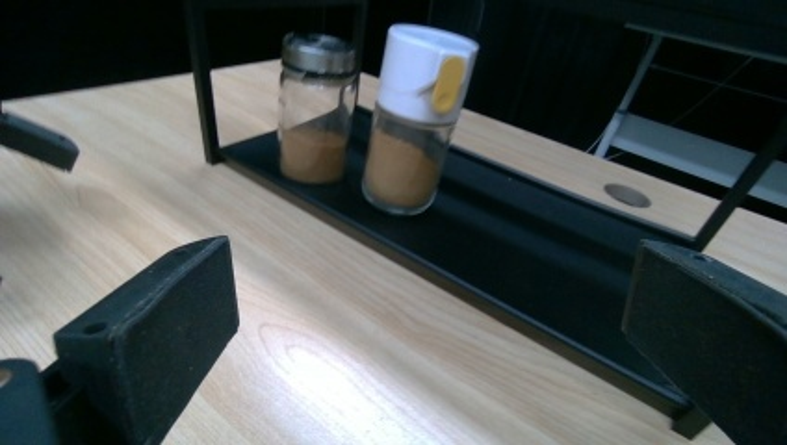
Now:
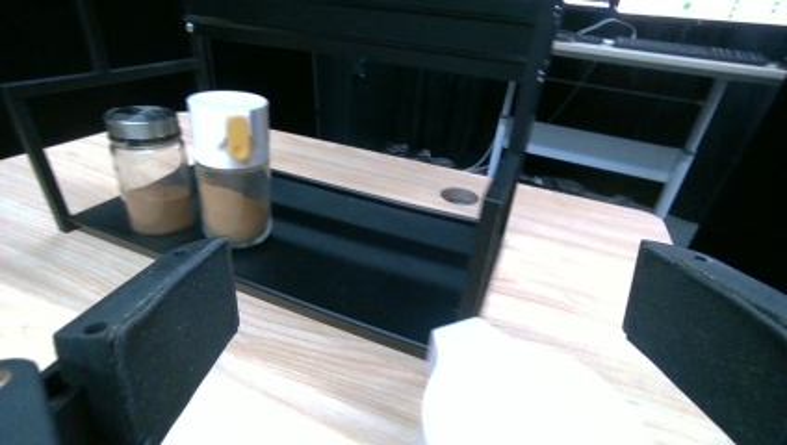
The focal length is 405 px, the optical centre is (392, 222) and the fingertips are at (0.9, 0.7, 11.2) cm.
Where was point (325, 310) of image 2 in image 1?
[512, 309]
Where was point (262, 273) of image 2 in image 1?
[430, 249]
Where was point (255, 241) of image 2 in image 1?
[417, 210]
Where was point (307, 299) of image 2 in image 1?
[488, 290]
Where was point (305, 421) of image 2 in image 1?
out of view
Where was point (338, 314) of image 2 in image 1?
[528, 317]
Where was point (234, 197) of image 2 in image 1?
[413, 155]
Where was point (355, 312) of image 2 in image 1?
[546, 317]
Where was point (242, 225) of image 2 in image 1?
[409, 188]
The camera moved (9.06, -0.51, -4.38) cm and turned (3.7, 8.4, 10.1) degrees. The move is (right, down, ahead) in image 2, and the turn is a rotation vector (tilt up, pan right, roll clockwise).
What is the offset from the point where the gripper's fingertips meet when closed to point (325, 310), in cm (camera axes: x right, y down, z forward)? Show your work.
Same point in image 1: (512, 309)
Lens distortion: small
Corrected for the turn = (512, 309) rotated by (-3.7, -8.4, -10.1) degrees = (466, 316)
Parallax in x = 466 - 325 = 141 px
Pixels from centre = 466 - 392 = 74 px
Depth = (focal length * move right - pixels from centre * move ahead) / parallax = (405 * 9.06 - 74 * (-4.38)) / 141 = (3669.3 - (-324.12)) / 141 = 3993.42 / 141 = 28.3 cm
Right of the camera = (x - centre x) * depth / focal length = (325 - 392) * 28.3 / 405 = -4.7 cm
Down from the camera = (y - centre y) * depth / focal length = (310 - 222) * 28.3 / 405 = 6.1 cm
Offset = (right, down, depth) - fingertips = (-4.7, 6.1, 28.3) - (0.9, 0.7, 11.2) = (-5.6, 5.4, 17.1) cm
Between the fingers? no
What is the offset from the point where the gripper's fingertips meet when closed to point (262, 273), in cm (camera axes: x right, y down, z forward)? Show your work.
Same point in image 1: (430, 249)
Lens distortion: small
Corrected for the turn = (430, 249) rotated by (-3.7, -8.4, -10.1) degrees = (377, 273)
Parallax in x = 377 - 262 = 115 px
Pixels from centre = 377 - 392 = -15 px
Depth = (focal length * move right - pixels from centre * move ahead) / parallax = (405 * 9.06 - (-15) * (-4.38)) / 115 = (3669.3 - 65.7) / 115 = 3603.6 / 115 = 31.3 cm
Right of the camera = (x - centre x) * depth / focal length = (262 - 392) * 31.3 / 405 = -10.0 cm
Down from the camera = (y - centre y) * depth / focal length = (273 - 222) * 31.3 / 405 = 3.9 cm
Offset = (right, down, depth) - fingertips = (-10.0, 3.9, 31.3) - (0.9, 0.7, 11.2) = (-10.9, 3.2, 20.1) cm
Between the fingers? no
